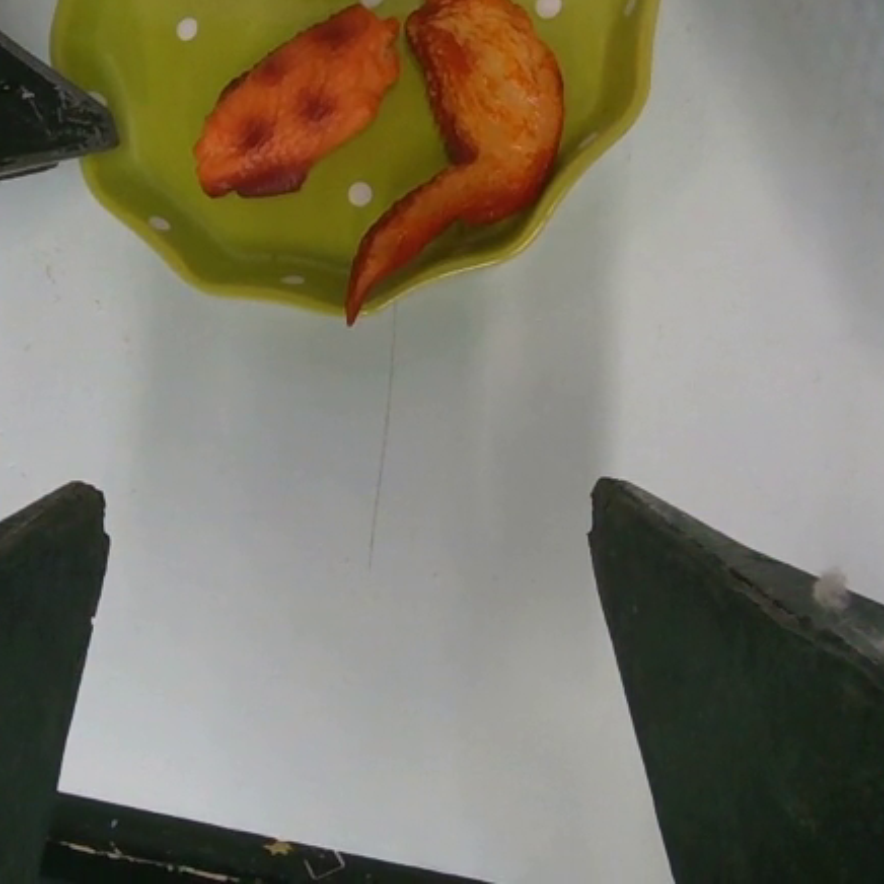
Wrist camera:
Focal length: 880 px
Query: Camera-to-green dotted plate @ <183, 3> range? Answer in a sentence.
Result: It's 29.3 cm away.
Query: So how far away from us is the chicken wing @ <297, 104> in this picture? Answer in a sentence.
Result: The depth is 26.1 cm.
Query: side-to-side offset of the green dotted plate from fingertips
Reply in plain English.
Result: Roughly 5.6 cm to the left for the green dotted plate.
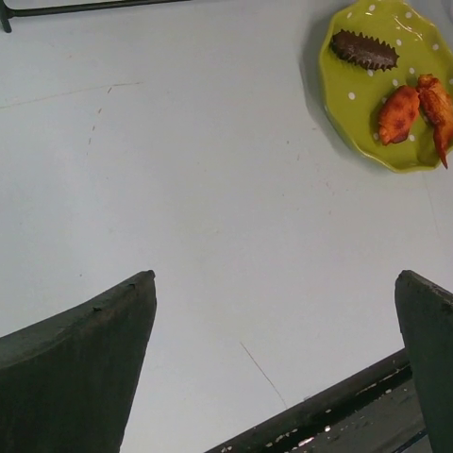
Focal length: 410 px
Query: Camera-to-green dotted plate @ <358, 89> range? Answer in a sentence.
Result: It's 42.5 cm away.
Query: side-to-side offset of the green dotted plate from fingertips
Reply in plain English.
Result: Roughly 8.5 cm to the right for the green dotted plate.
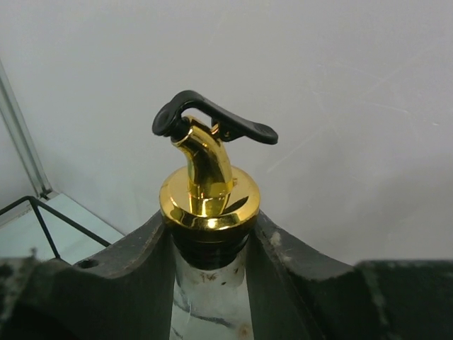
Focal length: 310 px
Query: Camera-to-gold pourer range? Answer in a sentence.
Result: It's 10.7 cm away.
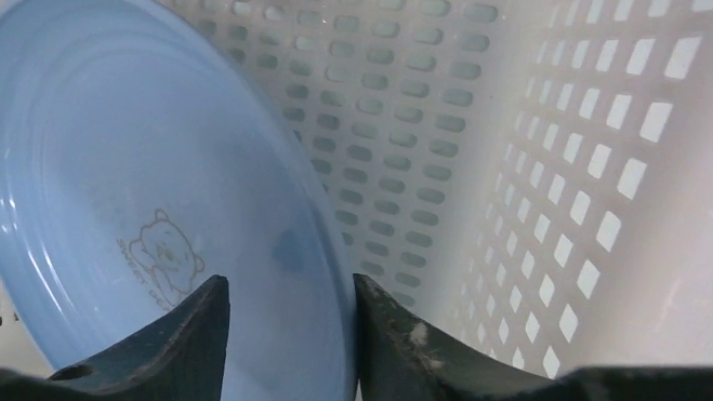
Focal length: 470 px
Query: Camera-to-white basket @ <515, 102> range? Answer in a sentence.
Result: It's 16.1 cm away.
